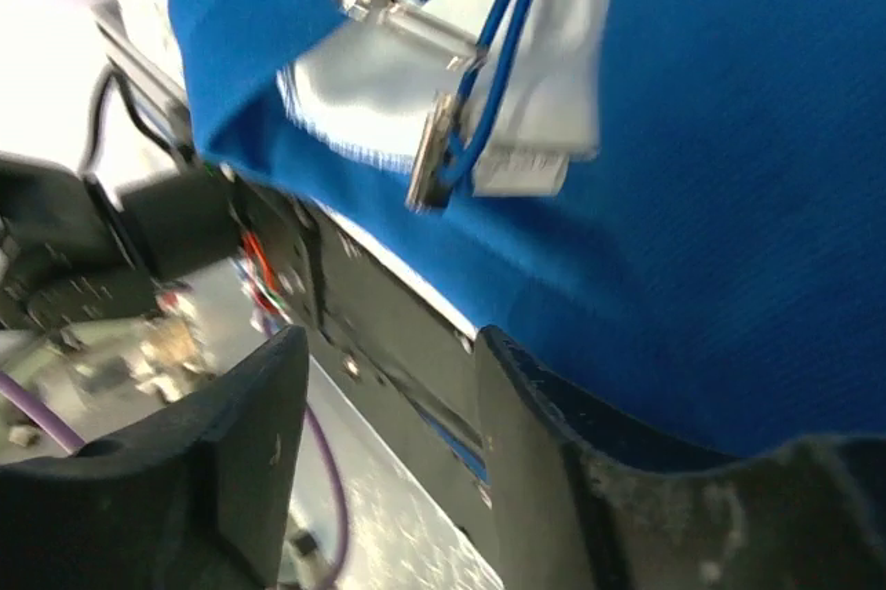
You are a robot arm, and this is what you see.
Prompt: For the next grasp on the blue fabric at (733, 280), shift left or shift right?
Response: right

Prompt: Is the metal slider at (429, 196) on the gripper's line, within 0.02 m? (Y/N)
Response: N

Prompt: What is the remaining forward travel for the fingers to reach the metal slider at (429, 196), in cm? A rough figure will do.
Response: roughly 1 cm

